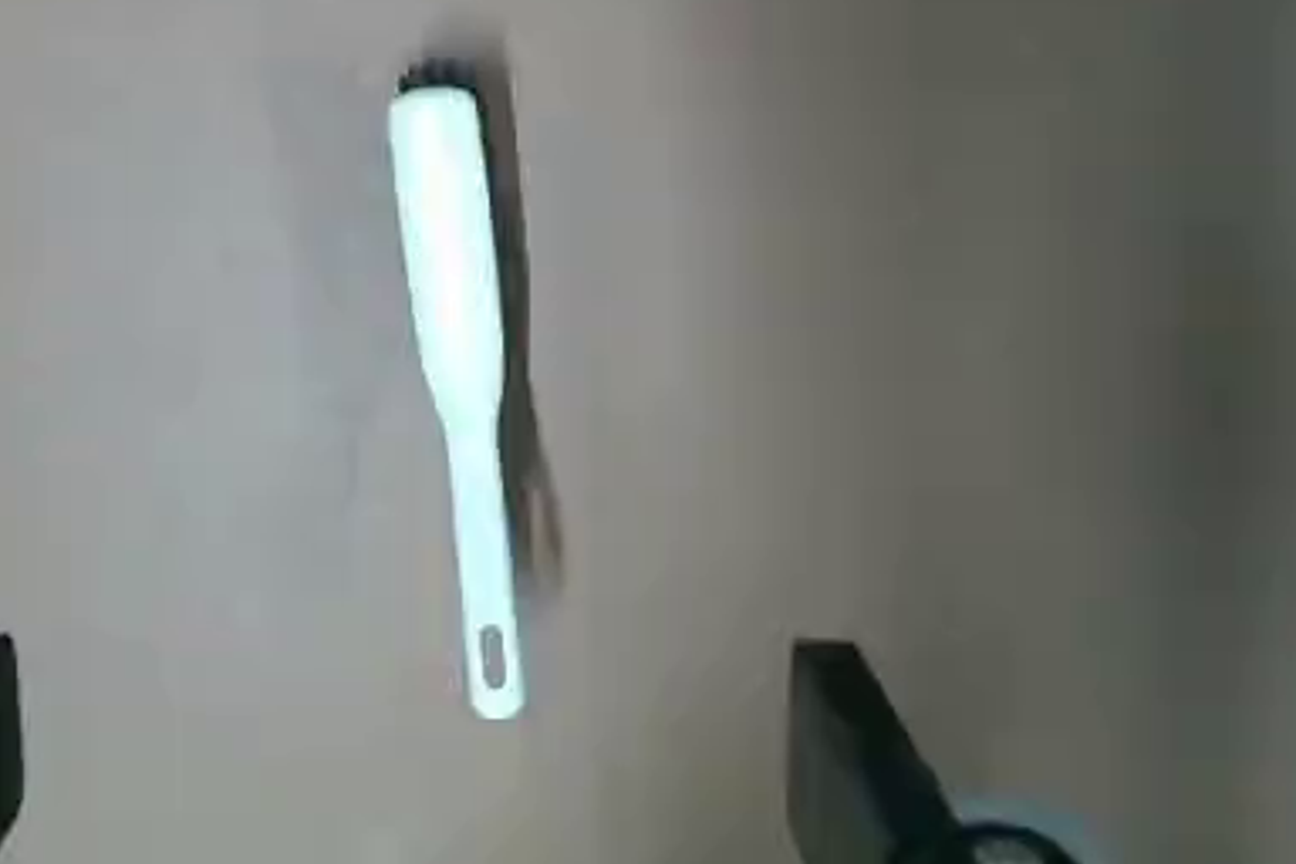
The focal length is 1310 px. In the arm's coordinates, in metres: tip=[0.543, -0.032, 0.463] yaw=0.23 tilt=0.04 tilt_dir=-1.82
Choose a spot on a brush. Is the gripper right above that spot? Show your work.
Brush: pixel (453, 376)
Going straight down, the gripper lands at: (499, 184)
Error right in the image ≈ -0.019 m
Error up in the image ≈ -0.078 m
Image right, in the arm's axes = (cos(yaw), sin(yaw)) = (cos(0.23), sin(0.23)) = (0.974, 0.228)
Image up, in the arm's axes = (-sin(yaw), cos(yaw)) = (-0.228, 0.974)
Move = error right × image right + error up × image up = -0.019 × (0.974, 0.228) + (-0.078) × (-0.228, 0.974) = (-0.001, -0.080) m
Goal = tip + move = (0.543, -0.032) + (-0.001, -0.080) = (0.542, -0.112) m
Distance to move = √((-0.001)² + (-0.080)²) = 0.080 m
Lined up (within 0.02 m)? 0.080 ≥ 0.02, so no
